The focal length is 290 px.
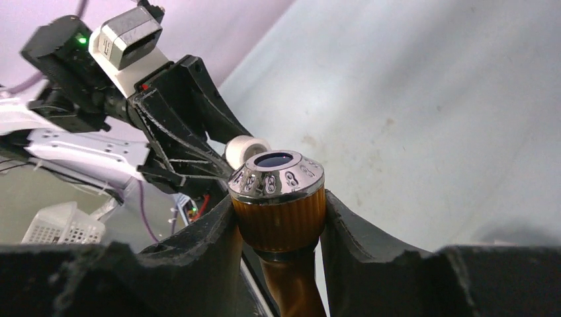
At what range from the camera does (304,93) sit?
1.932ft

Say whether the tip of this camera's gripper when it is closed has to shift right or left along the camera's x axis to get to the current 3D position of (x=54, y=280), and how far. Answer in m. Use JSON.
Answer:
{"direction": "left", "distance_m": 0.025}

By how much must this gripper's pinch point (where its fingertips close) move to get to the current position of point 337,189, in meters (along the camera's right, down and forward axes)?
(0.086, 0.030, 0.298)

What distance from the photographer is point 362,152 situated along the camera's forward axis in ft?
1.472

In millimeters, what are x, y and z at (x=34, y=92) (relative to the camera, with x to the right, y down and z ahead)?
(-323, -87, 367)

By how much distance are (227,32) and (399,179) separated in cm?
62.4

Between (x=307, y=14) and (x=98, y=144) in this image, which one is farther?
(x=307, y=14)

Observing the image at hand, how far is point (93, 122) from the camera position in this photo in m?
0.341

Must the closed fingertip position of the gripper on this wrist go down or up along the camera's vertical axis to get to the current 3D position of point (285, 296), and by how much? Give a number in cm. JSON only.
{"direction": "down", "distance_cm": 3.7}

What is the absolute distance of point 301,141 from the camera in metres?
0.534

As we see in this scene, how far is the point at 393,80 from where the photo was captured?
478 millimetres

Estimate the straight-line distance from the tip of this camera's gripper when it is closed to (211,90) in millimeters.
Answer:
184

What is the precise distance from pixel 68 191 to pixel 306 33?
2.982ft

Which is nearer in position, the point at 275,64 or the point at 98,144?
the point at 98,144

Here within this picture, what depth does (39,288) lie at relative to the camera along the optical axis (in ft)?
0.103

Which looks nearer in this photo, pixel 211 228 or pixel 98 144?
pixel 211 228

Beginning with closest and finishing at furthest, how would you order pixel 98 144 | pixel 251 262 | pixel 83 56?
pixel 251 262 → pixel 83 56 → pixel 98 144

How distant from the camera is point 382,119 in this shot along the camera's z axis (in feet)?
1.499

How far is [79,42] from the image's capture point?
10.39 inches

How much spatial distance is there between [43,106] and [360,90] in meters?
0.462

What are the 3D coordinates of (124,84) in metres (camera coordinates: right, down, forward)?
(-0.140, -0.065, 0.248)

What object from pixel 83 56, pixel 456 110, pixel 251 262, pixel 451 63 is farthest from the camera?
pixel 451 63

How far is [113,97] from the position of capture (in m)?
0.308

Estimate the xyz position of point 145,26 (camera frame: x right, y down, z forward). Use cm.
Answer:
(-11.1, -10.7, 22.8)

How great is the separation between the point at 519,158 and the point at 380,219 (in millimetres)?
176

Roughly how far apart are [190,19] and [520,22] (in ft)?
2.222

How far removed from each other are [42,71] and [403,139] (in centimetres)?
43.7
